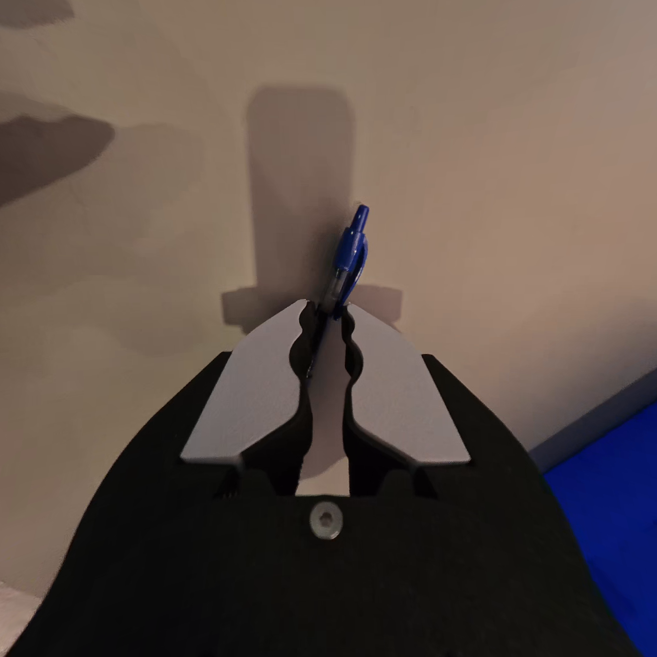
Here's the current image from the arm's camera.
> how far away is the surface at (x=442, y=42) from the camera in this shot
11.9 centimeters
> Tell me how far into the scene the surface at (x=212, y=431) sits, measured from the camera.
6.7 centimeters
> how far away is the surface at (x=566, y=145) from the surface at (x=212, y=431)
19.6 centimeters
> For this image, determine the depth of the surface at (x=427, y=290).
15.2 centimeters
